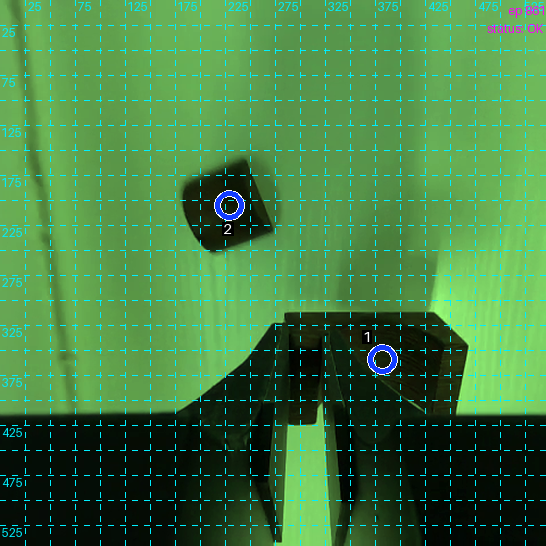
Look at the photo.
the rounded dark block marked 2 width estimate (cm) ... 3.3
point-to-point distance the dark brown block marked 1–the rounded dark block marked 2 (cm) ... 8.8
